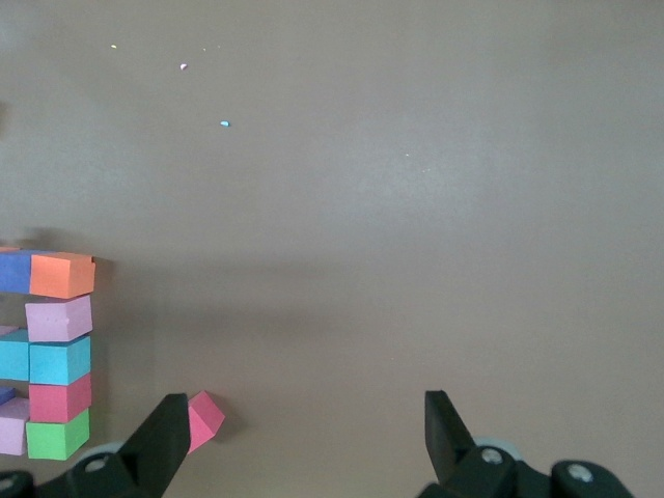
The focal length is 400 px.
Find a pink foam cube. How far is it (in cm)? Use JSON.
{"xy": [205, 417], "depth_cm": 62.2}
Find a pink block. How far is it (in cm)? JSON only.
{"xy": [56, 321], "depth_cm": 60.0}
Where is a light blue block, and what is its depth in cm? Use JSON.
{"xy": [58, 363], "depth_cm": 60.8}
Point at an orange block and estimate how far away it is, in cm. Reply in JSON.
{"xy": [63, 275], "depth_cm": 58.9}
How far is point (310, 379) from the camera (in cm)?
66.2
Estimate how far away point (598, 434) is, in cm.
65.8
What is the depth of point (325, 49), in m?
0.607
